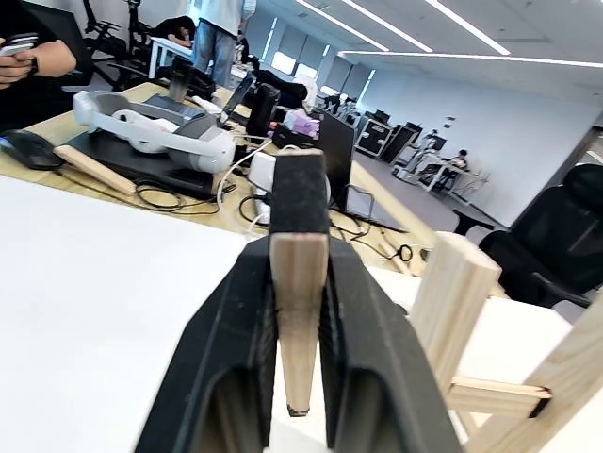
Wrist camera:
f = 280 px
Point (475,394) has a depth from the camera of 0.212 metres.
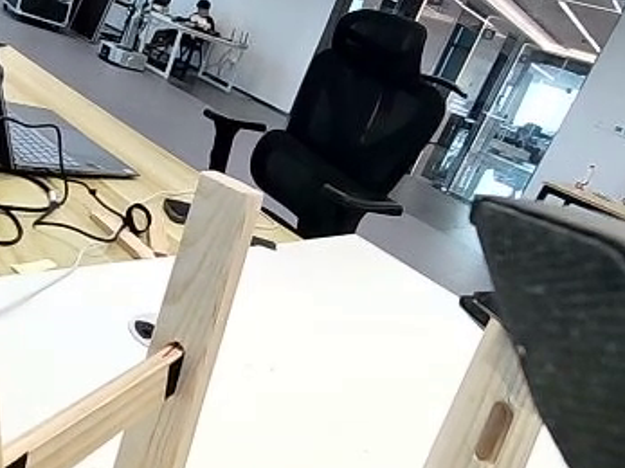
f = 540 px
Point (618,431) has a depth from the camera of 0.070 metres.
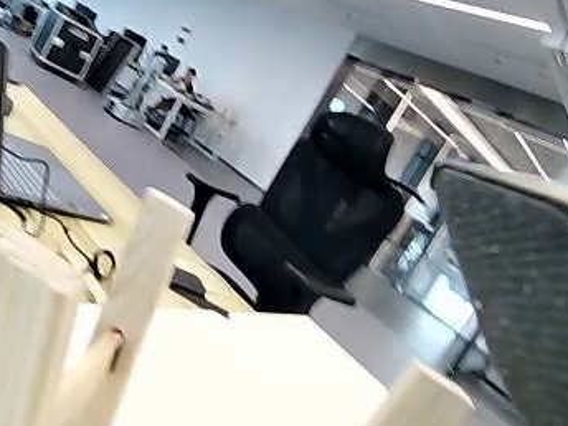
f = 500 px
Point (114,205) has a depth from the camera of 1.038 metres.
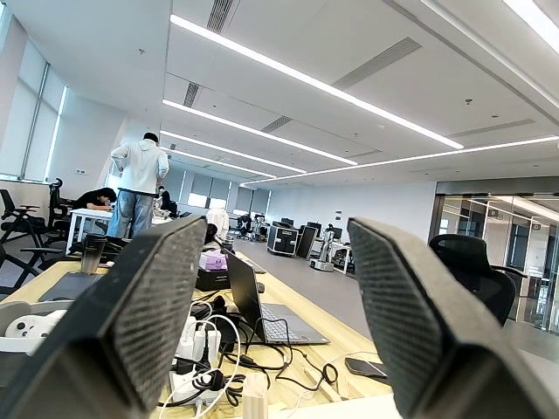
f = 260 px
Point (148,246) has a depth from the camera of 0.066 metres.
